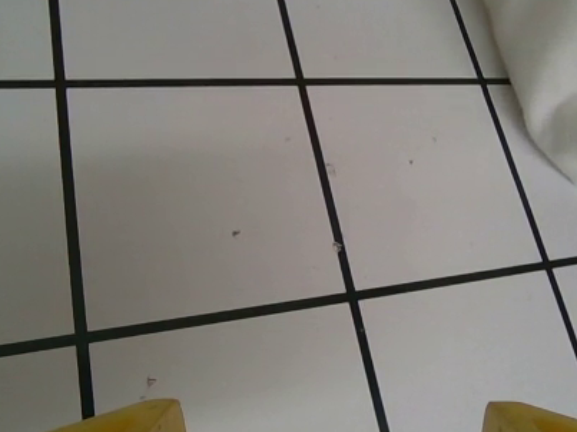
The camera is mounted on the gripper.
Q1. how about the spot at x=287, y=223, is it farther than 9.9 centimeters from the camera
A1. yes

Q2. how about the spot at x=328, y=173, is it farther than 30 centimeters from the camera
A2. no

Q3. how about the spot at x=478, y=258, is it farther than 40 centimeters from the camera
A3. no

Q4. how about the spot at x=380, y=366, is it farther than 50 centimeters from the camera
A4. no

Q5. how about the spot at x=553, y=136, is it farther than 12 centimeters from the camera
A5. yes

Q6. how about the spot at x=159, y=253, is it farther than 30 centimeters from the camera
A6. no

